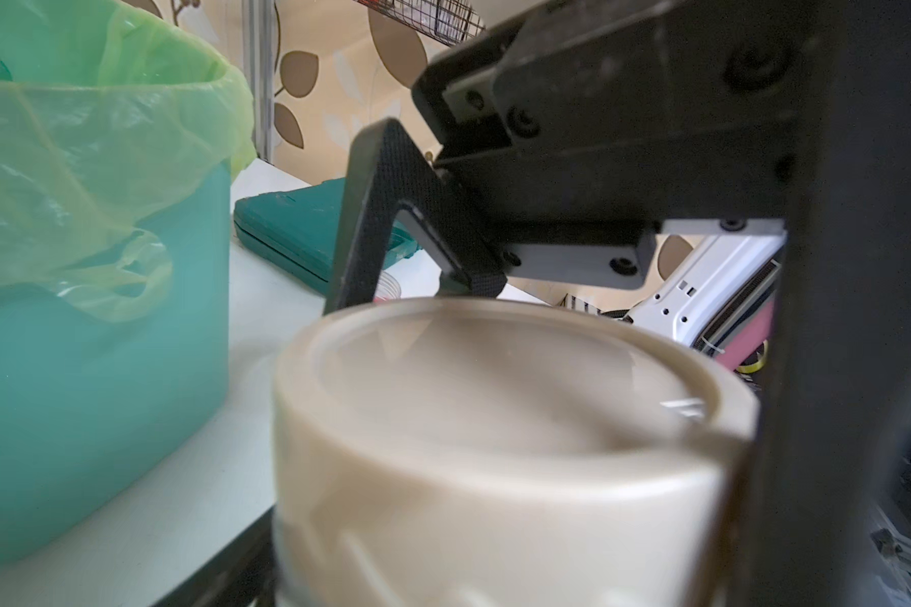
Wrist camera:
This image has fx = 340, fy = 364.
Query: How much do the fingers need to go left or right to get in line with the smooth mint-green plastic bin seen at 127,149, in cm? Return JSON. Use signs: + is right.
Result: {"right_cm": -14.0}
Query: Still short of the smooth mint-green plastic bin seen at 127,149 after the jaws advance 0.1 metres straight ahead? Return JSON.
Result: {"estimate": false}
